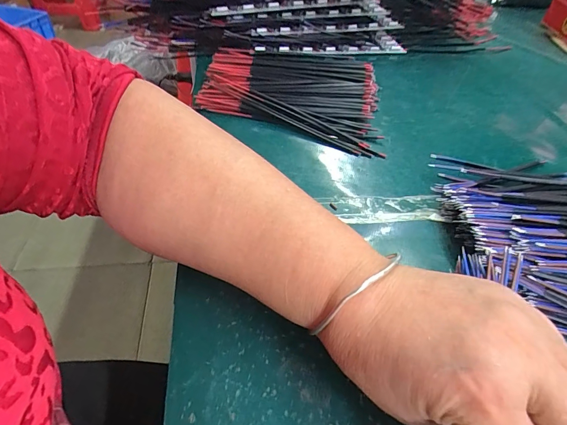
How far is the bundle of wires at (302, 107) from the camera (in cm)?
42.0
